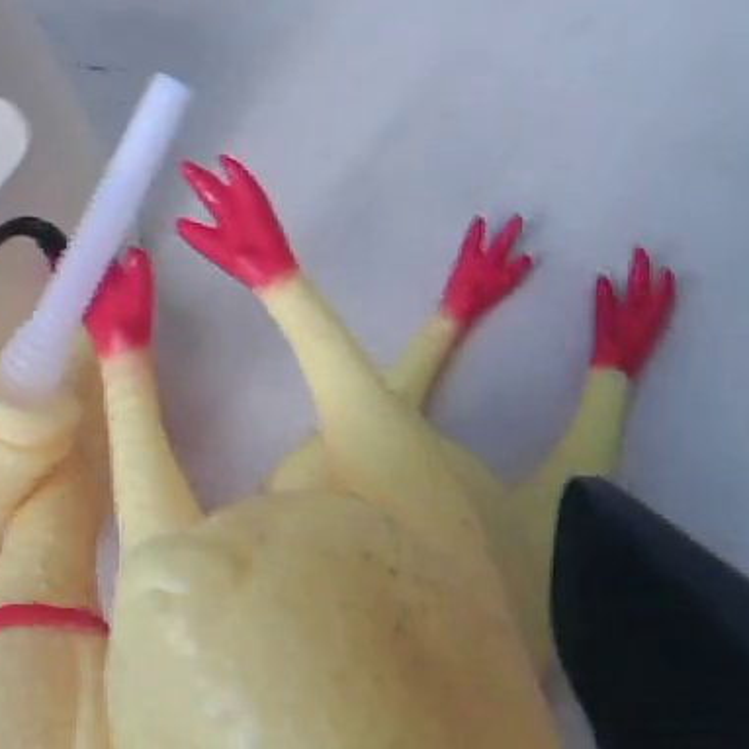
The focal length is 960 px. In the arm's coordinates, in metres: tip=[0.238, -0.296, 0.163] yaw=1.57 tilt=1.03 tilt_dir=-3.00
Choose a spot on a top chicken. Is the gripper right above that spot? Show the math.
Top chicken: at (331, 562)
Going straight down, the gripper lands at: (328, 654)
Offset right in the image ≈ 0.001 m
Offset up in the image ≈ 0.016 m
Image right, in the arm's axes = (cos(yaw), sin(yaw)) = (cos(1.57), sin(1.57)) = (0.001, 1.000)
Image up, in the arm's axes = (-sin(yaw), cos(yaw)) = (-1.000, 0.001)
Move = offset right × image right + offset up × image up = 0.001 × (0.001, 1.000) + 0.016 × (-1.000, 0.001) = (-0.016, 0.001) m
Goal = tip + move = (0.238, -0.296) + (-0.016, 0.001) = (0.222, -0.295) m
Distance to move = √((-0.016)² + 0.001²) = 0.016 m
Lined up (within 0.02 m)? 0.016 < 0.02, so yes
